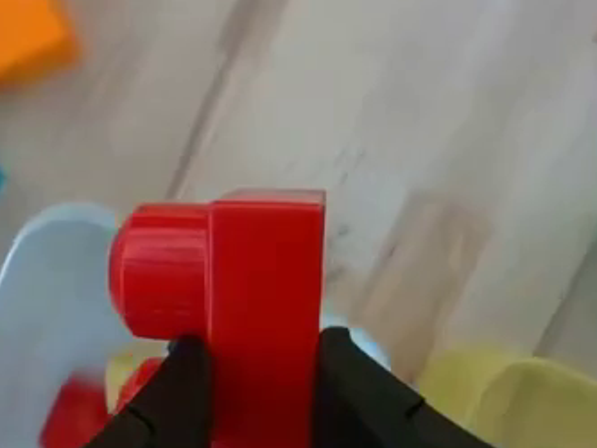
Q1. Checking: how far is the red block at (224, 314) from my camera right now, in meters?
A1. Close to 0.093 meters.

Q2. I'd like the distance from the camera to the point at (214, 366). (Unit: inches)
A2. Somewhere near 3.7 inches.

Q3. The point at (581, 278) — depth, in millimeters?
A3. Estimated at 295 millimeters.

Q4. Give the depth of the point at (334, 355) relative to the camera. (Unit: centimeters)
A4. About 9.4 centimeters from the camera.

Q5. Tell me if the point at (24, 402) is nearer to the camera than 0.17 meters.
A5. No.

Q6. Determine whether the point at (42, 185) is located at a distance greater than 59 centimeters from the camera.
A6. No.

